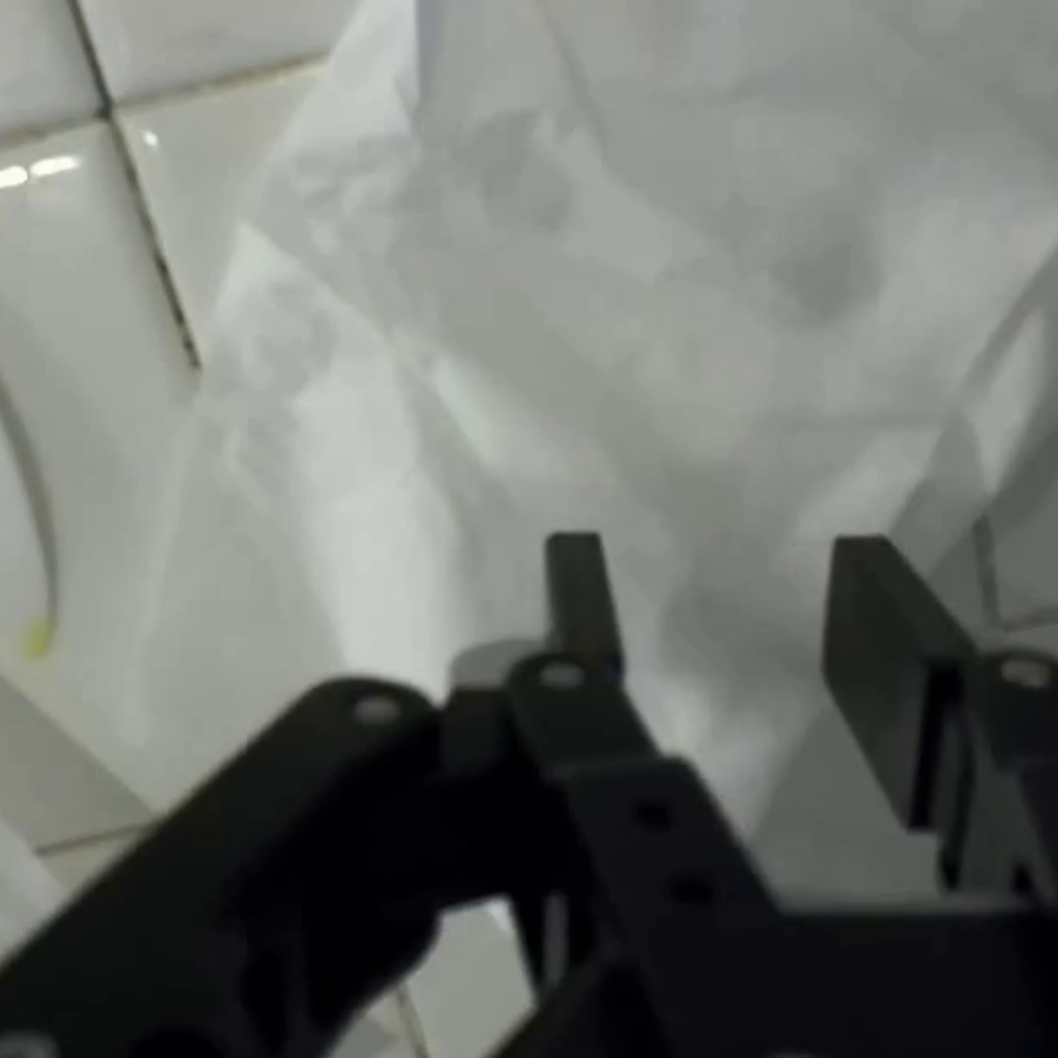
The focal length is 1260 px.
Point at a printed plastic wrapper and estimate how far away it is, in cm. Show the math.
Position in the image: (763, 144)
Endpoints: (361, 3), (1005, 479)
Size in the image = √((1005 - 361)² + (479 - 3)²) = 801 px
True size ≈ 11.7 cm
Distance from the camera = focal length · true size / size in the image = 1260 · 11.7 / 801 = 18.4 cm
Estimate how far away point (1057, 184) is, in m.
0.166
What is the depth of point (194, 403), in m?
0.188
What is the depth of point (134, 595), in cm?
19.8
